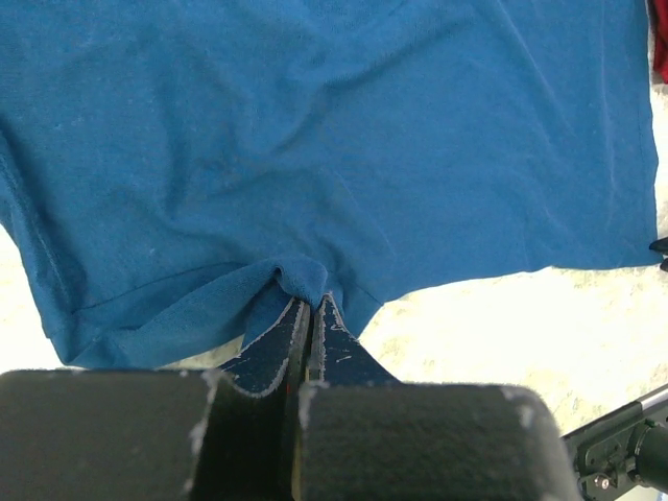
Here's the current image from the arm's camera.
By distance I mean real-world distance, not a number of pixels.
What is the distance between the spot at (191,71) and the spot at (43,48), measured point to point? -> About 0.069 m
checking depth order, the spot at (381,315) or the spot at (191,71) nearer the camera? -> The spot at (191,71)
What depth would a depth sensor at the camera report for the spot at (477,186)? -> About 0.328 m
